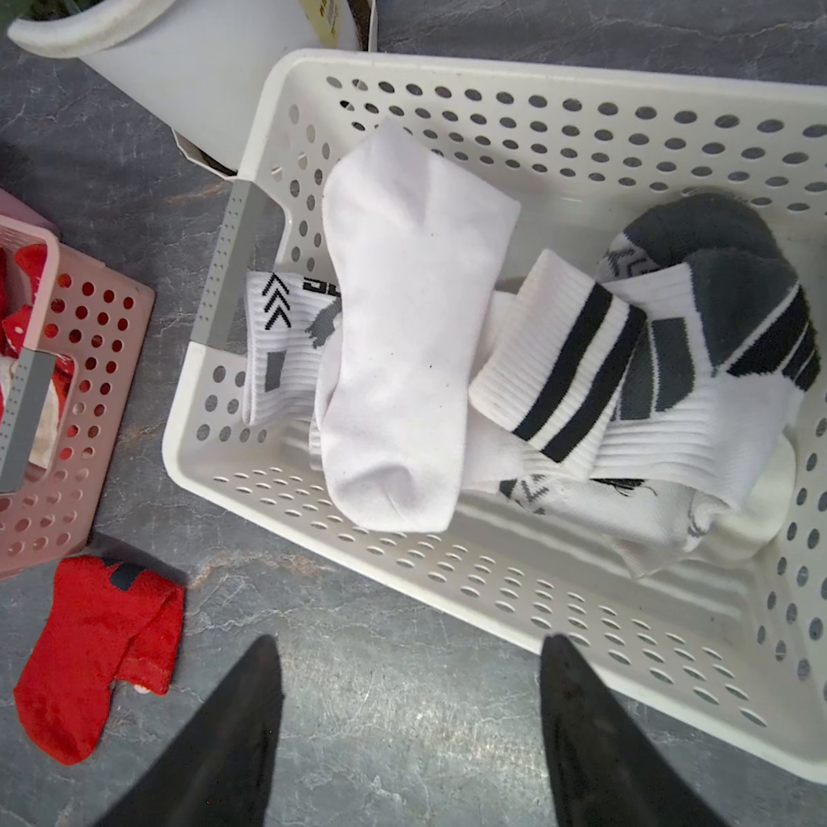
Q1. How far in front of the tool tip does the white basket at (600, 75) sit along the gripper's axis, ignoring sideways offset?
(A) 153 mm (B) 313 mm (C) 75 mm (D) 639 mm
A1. A

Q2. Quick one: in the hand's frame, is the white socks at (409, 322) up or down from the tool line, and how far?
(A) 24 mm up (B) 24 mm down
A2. A

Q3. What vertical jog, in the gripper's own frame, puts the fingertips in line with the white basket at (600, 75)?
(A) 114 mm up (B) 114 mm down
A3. A

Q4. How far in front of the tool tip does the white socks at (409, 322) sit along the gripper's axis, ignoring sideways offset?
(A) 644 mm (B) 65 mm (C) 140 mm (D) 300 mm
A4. C

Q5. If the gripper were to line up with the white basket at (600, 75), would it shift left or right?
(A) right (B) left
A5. A

